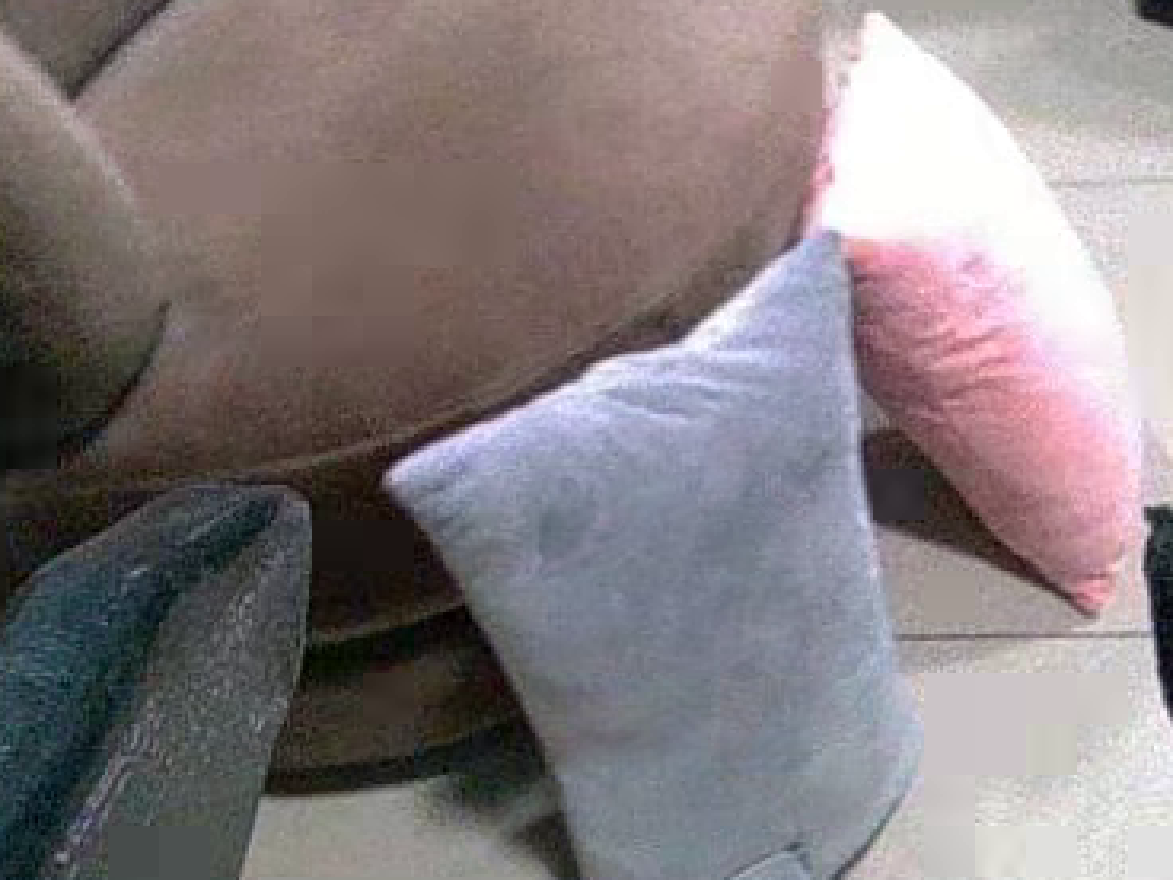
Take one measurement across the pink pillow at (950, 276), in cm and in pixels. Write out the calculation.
Physical size ≈ 39.5 cm
Edge pixels: (842, 92), (1120, 564)
Apparent size = √((1120 - 842)² + (564 - 92)²) = 548 px
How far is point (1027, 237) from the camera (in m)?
0.889
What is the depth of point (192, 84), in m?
0.881
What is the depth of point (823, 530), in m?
0.688
